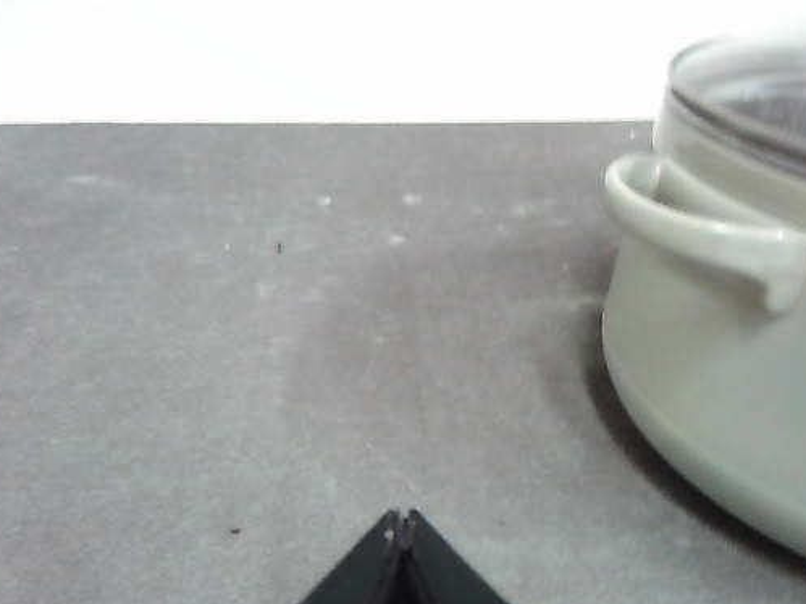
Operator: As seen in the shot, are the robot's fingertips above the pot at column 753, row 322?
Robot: no
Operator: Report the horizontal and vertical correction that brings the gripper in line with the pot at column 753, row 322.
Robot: 10.8 centimetres to the right, 1.1 centimetres up
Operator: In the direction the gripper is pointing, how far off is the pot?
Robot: 10.4 centimetres
